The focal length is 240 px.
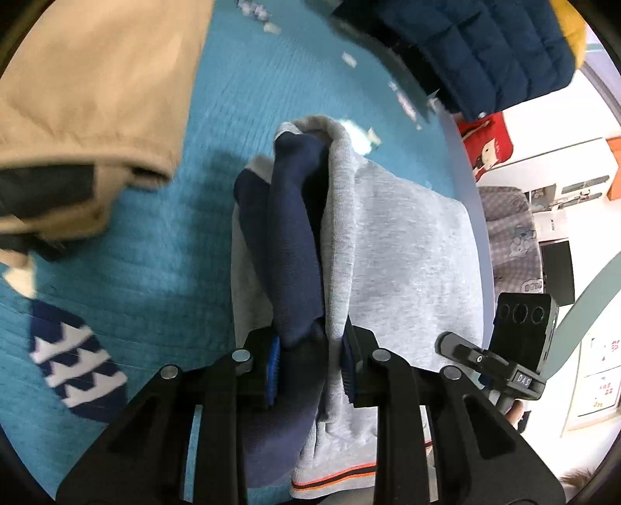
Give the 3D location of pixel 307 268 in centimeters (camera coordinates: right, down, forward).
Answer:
(-0.1, 0.7, 9.6)

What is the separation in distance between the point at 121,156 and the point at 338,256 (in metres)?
0.11

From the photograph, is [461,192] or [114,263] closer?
[114,263]

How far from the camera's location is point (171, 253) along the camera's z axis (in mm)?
143

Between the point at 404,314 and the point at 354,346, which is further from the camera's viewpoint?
the point at 404,314

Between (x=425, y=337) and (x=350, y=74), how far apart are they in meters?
0.48

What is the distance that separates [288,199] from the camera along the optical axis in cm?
10.3

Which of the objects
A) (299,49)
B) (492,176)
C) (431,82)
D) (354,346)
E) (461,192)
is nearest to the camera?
(354,346)

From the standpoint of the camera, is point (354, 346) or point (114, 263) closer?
point (354, 346)

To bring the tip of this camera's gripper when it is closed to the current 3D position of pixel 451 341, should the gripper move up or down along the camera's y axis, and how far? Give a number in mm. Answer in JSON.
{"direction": "down", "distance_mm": 28}

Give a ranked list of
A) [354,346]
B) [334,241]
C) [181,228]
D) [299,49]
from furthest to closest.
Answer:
[299,49]
[181,228]
[334,241]
[354,346]

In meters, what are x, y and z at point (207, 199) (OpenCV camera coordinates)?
(-0.080, -0.038, 0.168)

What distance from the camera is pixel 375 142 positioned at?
14.48 inches

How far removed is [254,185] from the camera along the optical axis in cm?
12.2

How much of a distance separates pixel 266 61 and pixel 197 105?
14.3cm

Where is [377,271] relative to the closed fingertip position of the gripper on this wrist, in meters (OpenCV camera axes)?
(0.038, -0.022, 0.002)

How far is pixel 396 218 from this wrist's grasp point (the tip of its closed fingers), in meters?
0.08

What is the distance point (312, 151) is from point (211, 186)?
0.10 m

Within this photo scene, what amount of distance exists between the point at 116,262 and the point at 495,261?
880 millimetres

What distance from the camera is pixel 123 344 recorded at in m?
0.11

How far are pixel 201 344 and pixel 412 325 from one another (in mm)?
138

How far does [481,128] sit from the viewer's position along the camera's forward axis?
0.90m

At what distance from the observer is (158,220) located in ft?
0.46

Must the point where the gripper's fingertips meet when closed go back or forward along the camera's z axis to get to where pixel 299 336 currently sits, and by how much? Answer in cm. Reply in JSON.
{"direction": "back", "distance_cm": 4.3}

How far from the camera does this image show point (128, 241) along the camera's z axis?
0.405ft

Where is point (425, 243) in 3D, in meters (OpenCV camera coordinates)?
(0.072, -0.004, 0.139)

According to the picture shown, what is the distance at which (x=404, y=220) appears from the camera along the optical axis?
0.14 m
